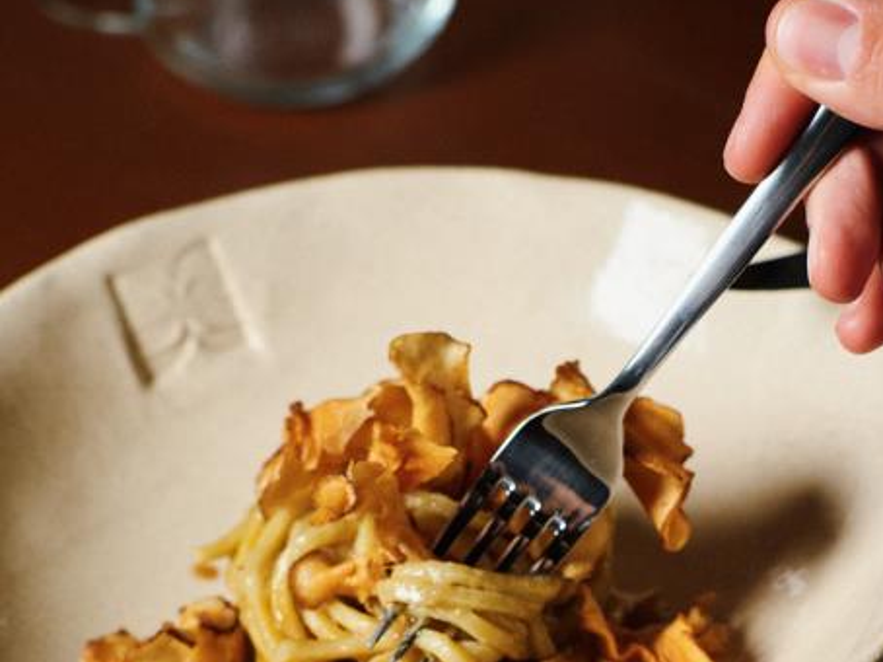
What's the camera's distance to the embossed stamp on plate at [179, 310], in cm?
roughly 70.4 centimeters

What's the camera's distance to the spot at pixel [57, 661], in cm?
roughly 63.1 centimeters

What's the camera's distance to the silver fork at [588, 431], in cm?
roughly 60.7 centimeters

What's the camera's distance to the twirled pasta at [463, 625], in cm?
roughly 59.3 centimeters

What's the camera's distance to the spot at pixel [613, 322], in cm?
roughly 70.3 centimeters

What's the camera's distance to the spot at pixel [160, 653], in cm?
roughly 60.3 centimeters

